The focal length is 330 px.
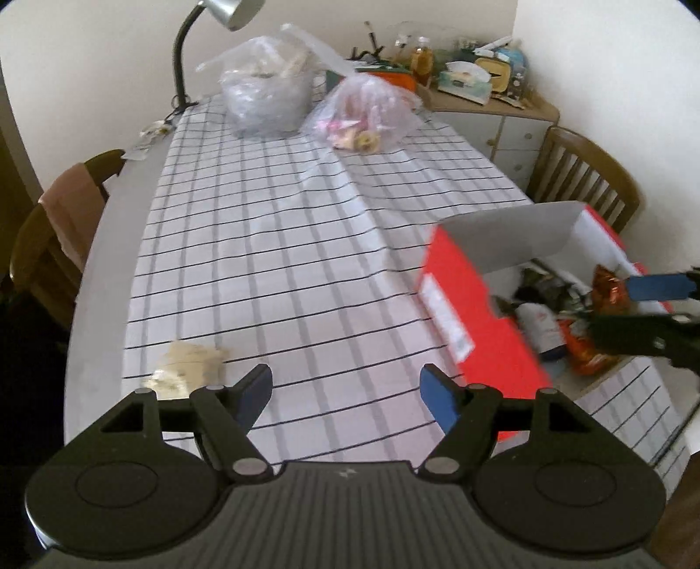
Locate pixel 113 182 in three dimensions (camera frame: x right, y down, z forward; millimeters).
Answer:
(-602, -281, 650)

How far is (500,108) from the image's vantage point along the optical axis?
2.815ft

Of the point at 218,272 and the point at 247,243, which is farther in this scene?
the point at 247,243

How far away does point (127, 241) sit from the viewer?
42.6 cm

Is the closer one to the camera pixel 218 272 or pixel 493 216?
pixel 493 216

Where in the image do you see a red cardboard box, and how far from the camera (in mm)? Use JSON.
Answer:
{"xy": [481, 315], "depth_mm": 271}

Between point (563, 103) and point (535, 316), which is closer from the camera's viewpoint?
point (535, 316)

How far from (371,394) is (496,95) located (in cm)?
112.5

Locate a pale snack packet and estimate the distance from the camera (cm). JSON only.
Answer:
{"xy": [188, 367], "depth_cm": 26.8}

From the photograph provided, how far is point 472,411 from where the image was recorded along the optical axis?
8.1cm

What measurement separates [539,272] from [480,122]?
694 millimetres

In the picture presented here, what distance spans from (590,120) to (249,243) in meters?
1.17

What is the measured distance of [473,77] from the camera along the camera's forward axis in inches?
31.22

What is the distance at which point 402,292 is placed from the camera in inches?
15.14

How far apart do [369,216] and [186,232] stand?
0.896 feet

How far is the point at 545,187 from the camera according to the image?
1041 mm

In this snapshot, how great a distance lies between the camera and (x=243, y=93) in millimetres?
550

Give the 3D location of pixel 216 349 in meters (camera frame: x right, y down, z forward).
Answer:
(-0.126, 0.056, 0.297)

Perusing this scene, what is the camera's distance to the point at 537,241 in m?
0.40
